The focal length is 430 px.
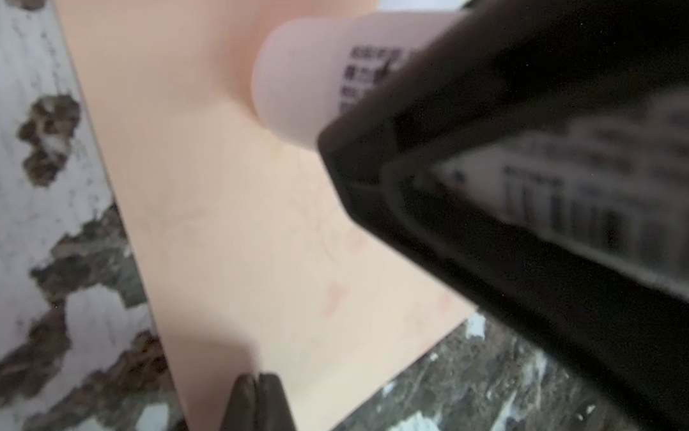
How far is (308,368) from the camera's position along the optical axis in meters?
0.11

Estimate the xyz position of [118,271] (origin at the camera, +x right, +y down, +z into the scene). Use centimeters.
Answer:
(-4.3, 1.0, 7.6)

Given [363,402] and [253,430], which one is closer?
[253,430]

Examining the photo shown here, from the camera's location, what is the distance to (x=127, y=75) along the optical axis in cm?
6.9

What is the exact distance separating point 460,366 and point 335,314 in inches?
2.43

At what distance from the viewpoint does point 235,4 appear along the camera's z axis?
80mm

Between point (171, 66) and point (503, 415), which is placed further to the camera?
point (503, 415)

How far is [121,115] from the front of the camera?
7.0 centimetres

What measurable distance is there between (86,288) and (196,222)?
0.076ft

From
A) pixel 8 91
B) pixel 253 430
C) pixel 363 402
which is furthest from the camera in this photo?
pixel 363 402

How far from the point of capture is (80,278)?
7.2 cm

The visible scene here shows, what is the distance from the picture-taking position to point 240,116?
86 millimetres

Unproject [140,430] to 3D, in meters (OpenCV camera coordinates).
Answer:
(-0.041, 0.040, 0.086)

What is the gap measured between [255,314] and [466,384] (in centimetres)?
9.1

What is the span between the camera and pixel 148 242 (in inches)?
3.09

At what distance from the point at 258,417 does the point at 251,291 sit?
2.4 centimetres

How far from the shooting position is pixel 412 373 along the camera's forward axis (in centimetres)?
14.2

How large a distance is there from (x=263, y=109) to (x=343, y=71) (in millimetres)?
26

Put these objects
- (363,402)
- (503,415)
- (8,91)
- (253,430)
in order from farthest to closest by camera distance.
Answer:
1. (503,415)
2. (363,402)
3. (253,430)
4. (8,91)

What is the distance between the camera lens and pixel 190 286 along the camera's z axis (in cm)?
8.6

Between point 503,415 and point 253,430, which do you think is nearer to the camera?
point 253,430

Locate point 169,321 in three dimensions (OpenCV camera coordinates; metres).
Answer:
(-0.036, 0.020, 0.085)
